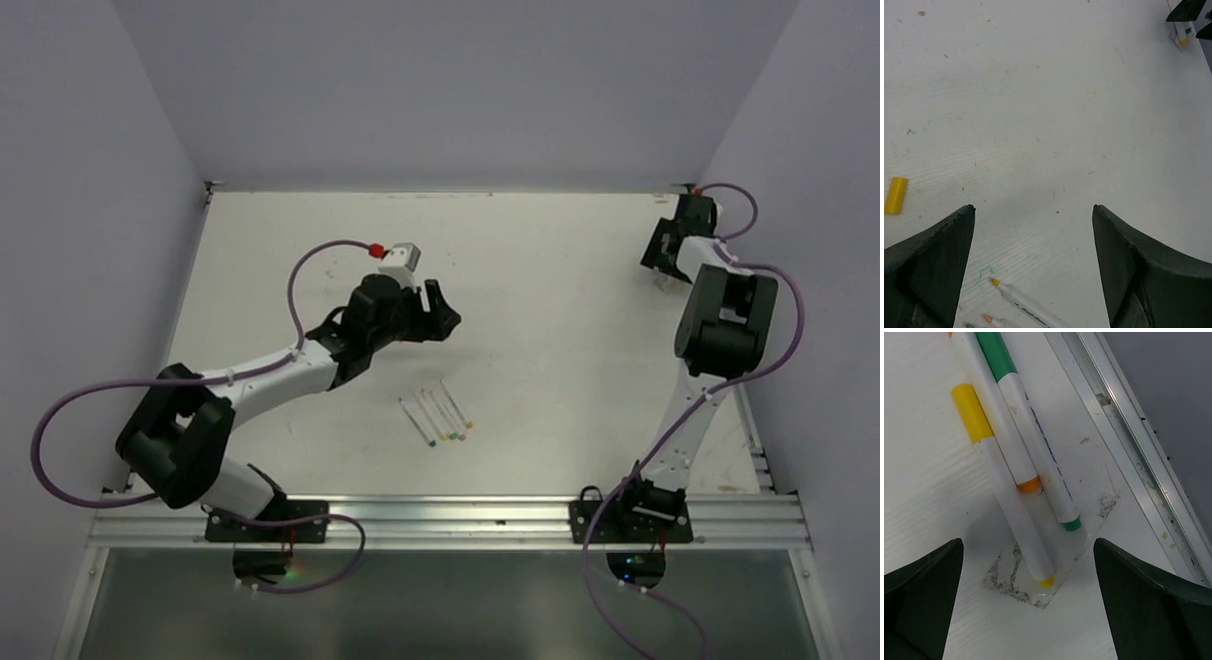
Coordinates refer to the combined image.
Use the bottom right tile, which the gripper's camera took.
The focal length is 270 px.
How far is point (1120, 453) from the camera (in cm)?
17.1
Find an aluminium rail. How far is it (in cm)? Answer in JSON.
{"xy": [1134, 434], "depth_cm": 17.3}
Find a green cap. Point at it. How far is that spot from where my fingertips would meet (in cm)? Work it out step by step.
Where the fingertips would meet: pixel (1027, 532), depth ≈ 14.9 cm
Green cap: pixel (996, 356), depth ≈ 13.9 cm
Forward = object depth − fingertip depth = 13.9 − 14.9 = -1.0 cm
Right of the fingertips ≈ -1.6 cm
Down from the fingertips ≈ -9.3 cm
Total distance = √(forward² + right² + down²) = √((-1.0)² + (-1.6)² + (-9.3)²) = 9.5 cm
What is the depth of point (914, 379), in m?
0.146
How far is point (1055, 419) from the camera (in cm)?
15.5
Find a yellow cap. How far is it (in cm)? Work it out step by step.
Pixel: (972, 412)
Opposite edges: (959, 384), (983, 439)
Span in the image = √((983 − 959)² + (439 − 384)²) = 60 px
True span ≈ 3.1 cm
Depth = focal length × true span / span in the image = 270 × 3.1 / 60 = 13.9 cm
